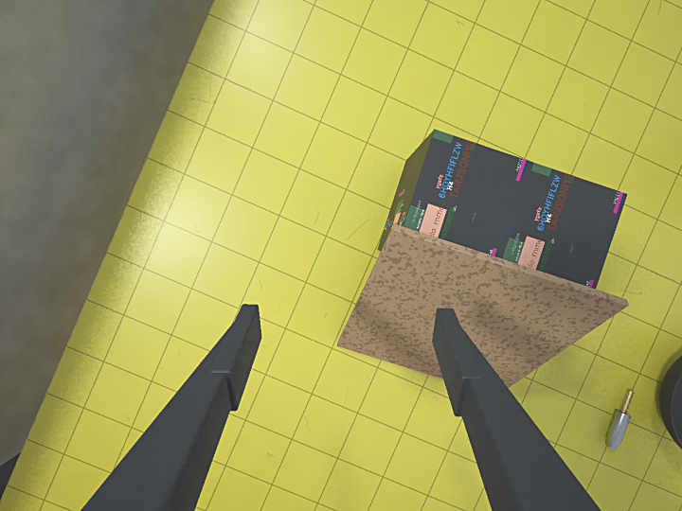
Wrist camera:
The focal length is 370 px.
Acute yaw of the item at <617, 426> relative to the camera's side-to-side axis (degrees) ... 71°
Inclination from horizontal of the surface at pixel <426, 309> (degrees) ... 45°
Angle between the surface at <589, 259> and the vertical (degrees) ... 90°
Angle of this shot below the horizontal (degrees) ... 88°
